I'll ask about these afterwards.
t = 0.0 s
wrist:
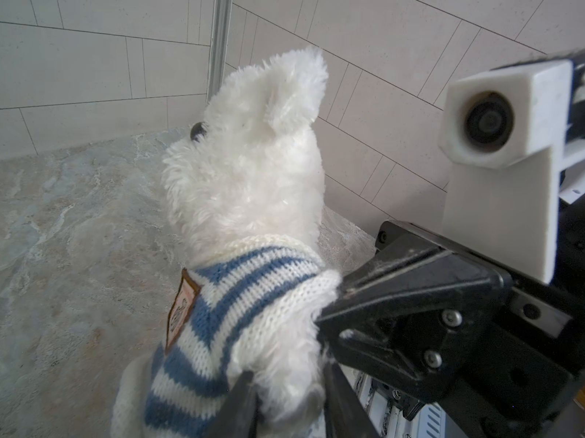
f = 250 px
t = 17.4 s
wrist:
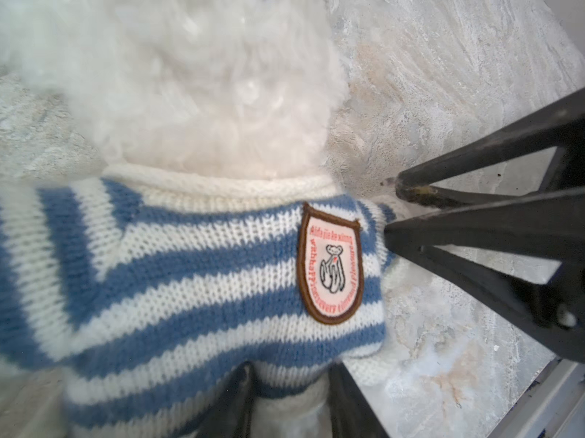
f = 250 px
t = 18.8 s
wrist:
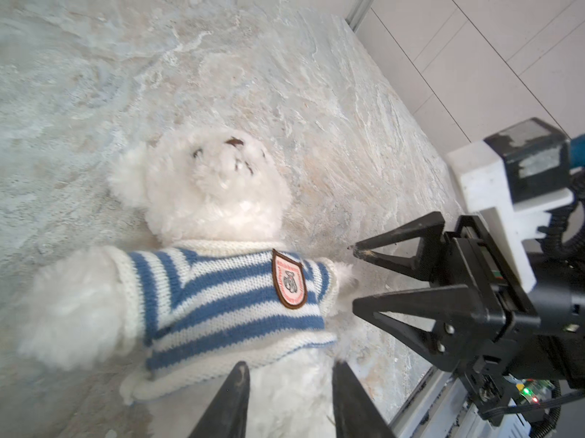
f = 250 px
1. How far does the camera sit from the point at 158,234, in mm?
181 mm
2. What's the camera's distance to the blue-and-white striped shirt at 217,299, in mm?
139 mm
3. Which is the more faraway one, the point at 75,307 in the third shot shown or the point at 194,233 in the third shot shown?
The point at 194,233 in the third shot shown
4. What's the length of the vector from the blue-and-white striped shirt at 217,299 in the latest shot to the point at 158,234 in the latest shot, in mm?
77 mm
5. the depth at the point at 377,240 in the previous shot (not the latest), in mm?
112 mm
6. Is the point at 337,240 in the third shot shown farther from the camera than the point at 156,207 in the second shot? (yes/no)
Yes
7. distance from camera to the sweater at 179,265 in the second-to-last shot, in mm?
67 mm
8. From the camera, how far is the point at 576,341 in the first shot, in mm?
90 mm
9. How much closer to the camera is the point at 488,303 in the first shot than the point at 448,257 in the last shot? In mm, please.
101 mm
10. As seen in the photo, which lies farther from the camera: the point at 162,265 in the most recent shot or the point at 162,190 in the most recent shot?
The point at 162,190 in the most recent shot
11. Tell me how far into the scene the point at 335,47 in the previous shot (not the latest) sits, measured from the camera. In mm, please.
235 mm
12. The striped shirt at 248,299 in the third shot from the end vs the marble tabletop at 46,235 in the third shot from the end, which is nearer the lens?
The striped shirt
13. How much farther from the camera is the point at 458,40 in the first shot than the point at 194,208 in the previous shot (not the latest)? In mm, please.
419 mm
